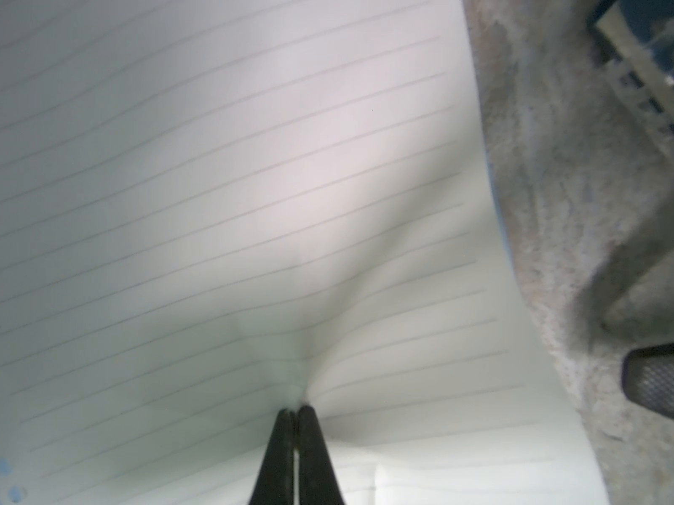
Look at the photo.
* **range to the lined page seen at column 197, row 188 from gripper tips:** 3.0 inches
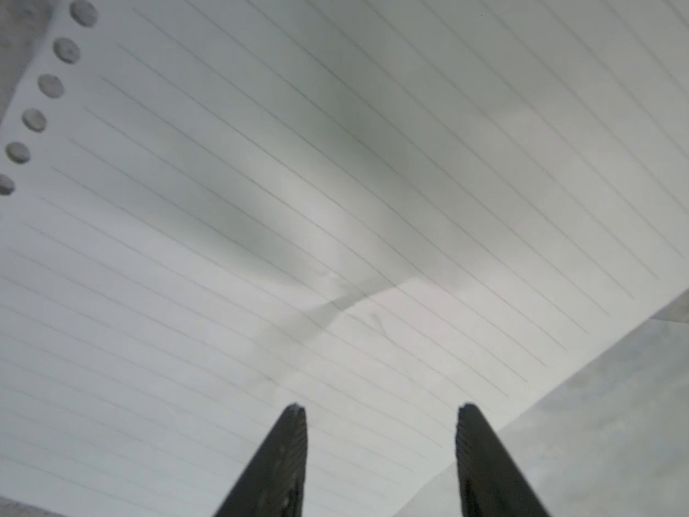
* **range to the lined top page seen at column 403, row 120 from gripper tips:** 3.0 inches
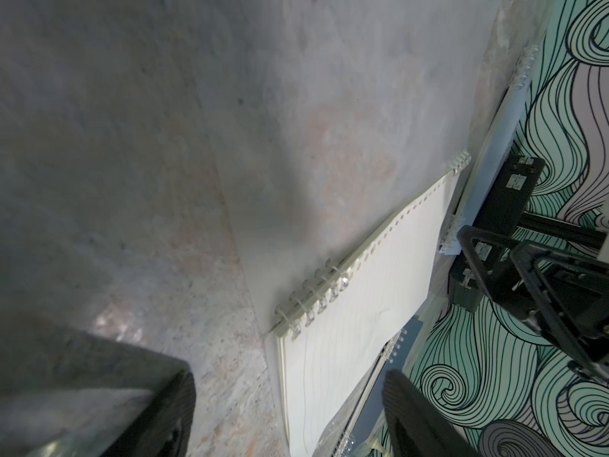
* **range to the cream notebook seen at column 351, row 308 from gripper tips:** 3.8 inches
